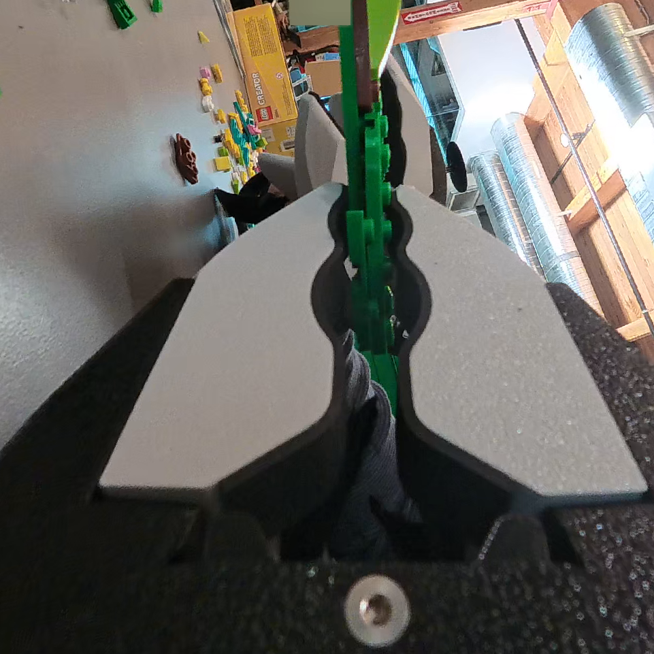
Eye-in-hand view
The real-world distance between the spot at pixel column 365, row 98 and the spot at pixel column 282, row 480 is approximately 80 mm.
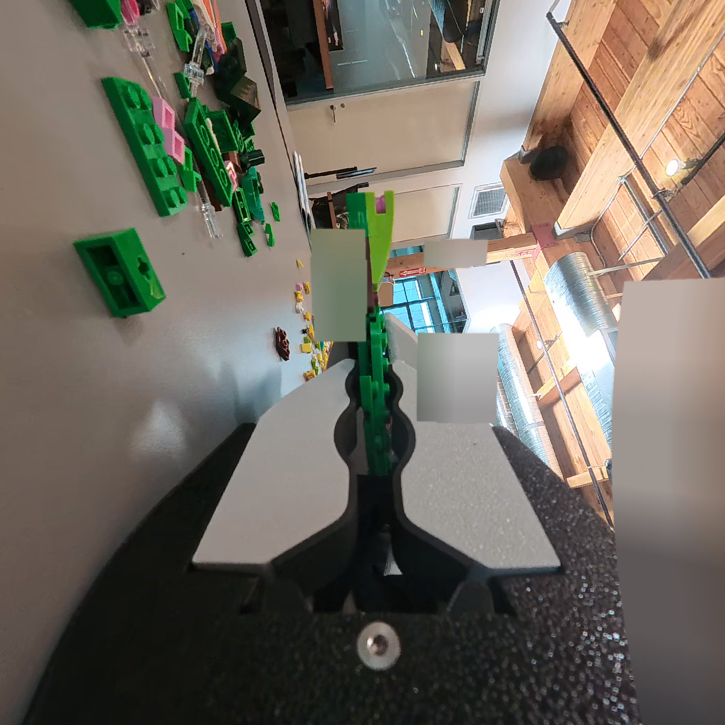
The real-world distance between the spot at pixel column 336, row 26 and the spot at pixel column 513, row 42 is approximately 2931 mm.
